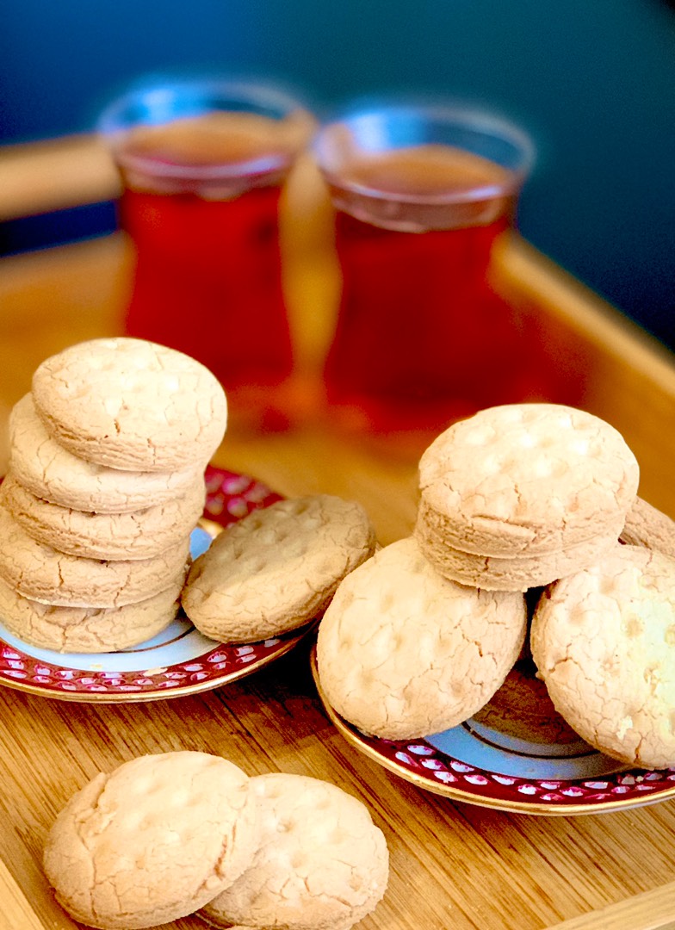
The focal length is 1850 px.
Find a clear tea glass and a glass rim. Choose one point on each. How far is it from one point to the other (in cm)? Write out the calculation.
Clear tea glass: at (211, 226), depth: about 48.4 cm
Glass rim: at (439, 116), depth: about 50.5 cm
Difference in the image plane: about 6.9 cm
Depth difference = 50.5 - 48.4 = 2.1 cm
Total distance = sqrt(difference in the image plane^2 + depth difference^2) = sqrt(6.9^2 + 2.1^2) = 7.2 cm
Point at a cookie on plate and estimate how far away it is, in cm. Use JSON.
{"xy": [524, 491], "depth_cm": 36.9}
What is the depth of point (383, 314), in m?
0.487
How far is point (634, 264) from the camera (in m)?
0.599
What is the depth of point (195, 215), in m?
0.482
